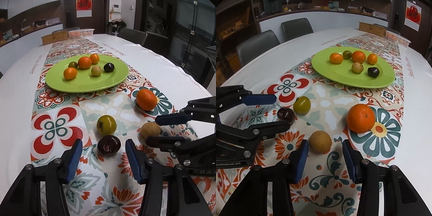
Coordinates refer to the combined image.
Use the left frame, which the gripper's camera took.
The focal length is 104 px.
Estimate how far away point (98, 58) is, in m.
0.28
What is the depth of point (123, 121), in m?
0.17
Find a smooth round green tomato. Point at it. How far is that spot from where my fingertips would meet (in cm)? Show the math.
Where the fingertips would meet: pixel (103, 141), depth ≈ 13.1 cm
Smooth round green tomato: pixel (106, 124), depth ≈ 13.4 cm
Forward = object depth − fingertip depth = 13.4 − 13.1 = 0.3 cm
Right of the fingertips ≈ 0.4 cm
Down from the fingertips ≈ -2.2 cm
Distance = √(forward² + right² + down²) = √(0.3² + 0.4² + (-2.2)²) = 2.3 cm
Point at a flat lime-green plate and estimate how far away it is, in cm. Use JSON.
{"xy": [113, 82], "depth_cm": 19.9}
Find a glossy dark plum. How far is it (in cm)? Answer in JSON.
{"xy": [108, 145], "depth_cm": 11.6}
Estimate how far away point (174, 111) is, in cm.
18.3
